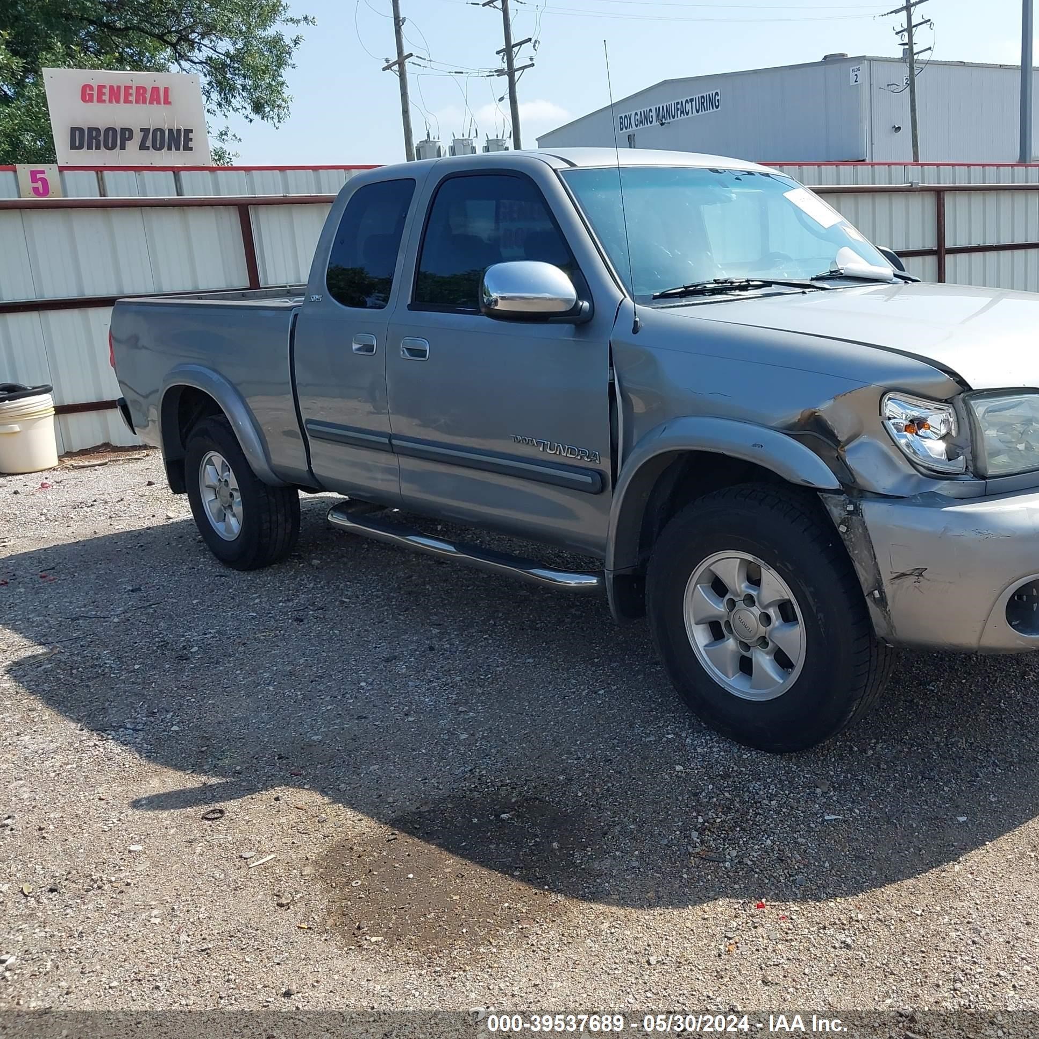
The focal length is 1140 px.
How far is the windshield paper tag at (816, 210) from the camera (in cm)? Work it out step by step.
Edge pixels: (792, 189), (835, 224)
Actual size: about 24.5 cm
Apparent size = sqrt((835 - 792)^2 + (224 - 189)^2) = 55 px
Depth = focal length * actual size / apparent size = 1140 * 24.5 / 55 = 507.8 cm
